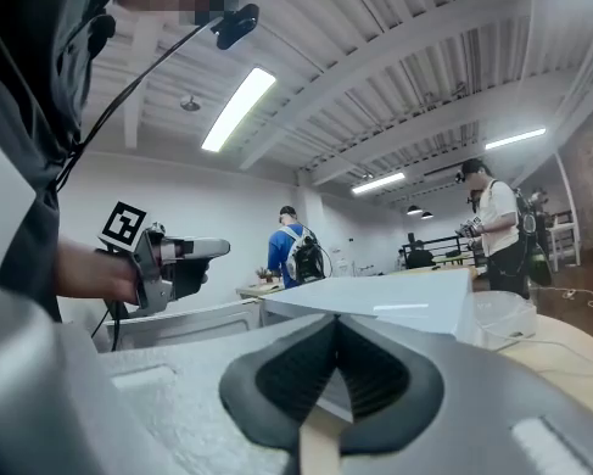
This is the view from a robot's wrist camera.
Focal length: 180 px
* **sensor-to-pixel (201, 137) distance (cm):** 241
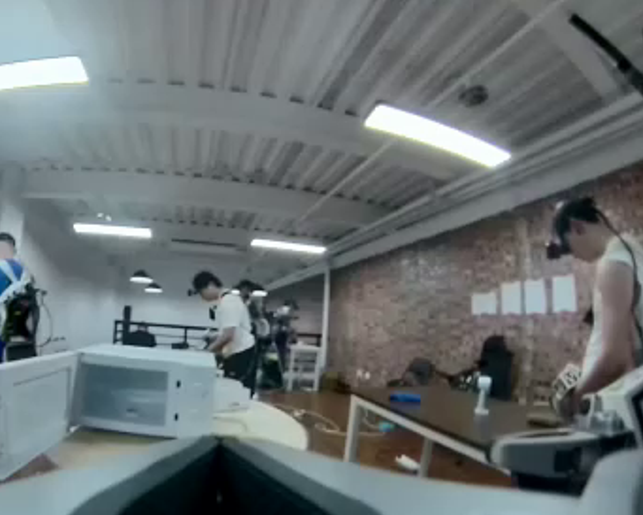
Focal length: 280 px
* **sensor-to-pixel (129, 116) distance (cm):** 170
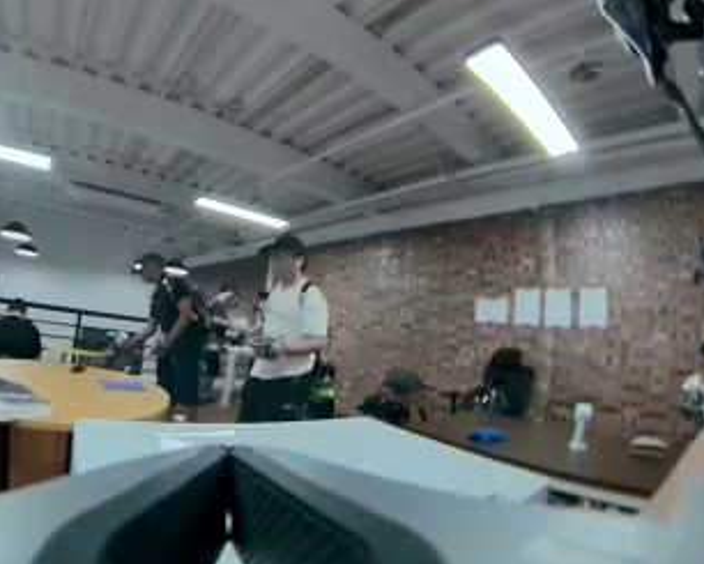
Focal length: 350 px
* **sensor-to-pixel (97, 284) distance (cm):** 375
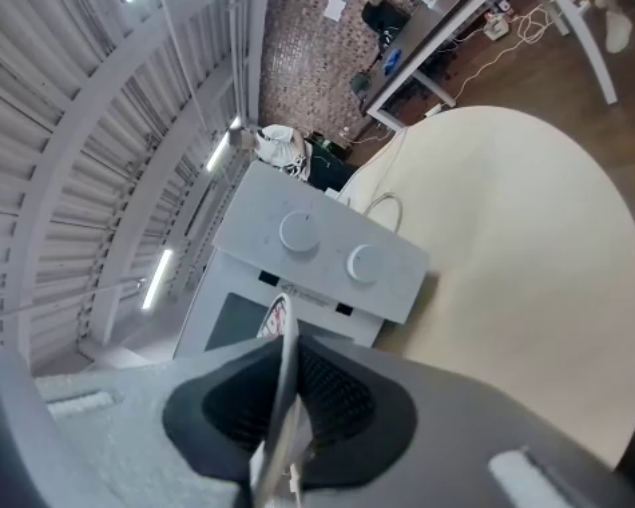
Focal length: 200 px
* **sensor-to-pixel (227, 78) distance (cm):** 232
